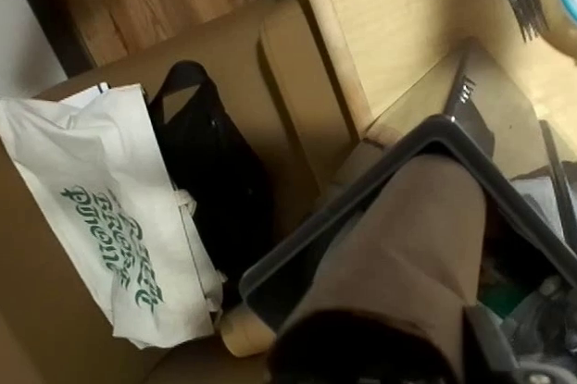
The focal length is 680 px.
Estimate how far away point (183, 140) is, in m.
0.99
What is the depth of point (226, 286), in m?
1.07
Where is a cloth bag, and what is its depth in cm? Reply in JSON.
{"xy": [84, 151], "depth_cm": 98.8}
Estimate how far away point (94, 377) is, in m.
1.15
